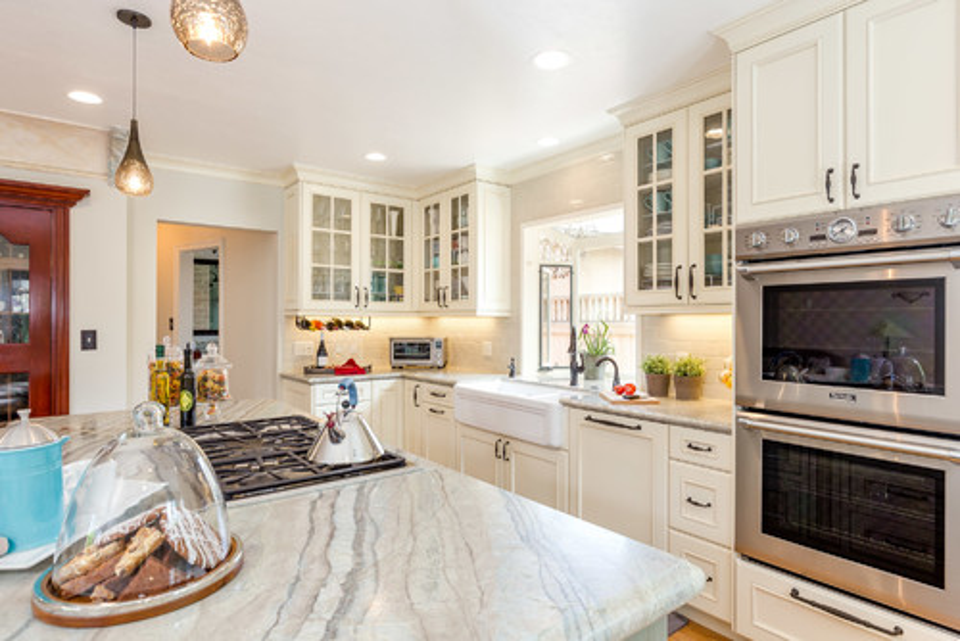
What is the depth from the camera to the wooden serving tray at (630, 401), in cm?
272.3
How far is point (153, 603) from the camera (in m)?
0.729
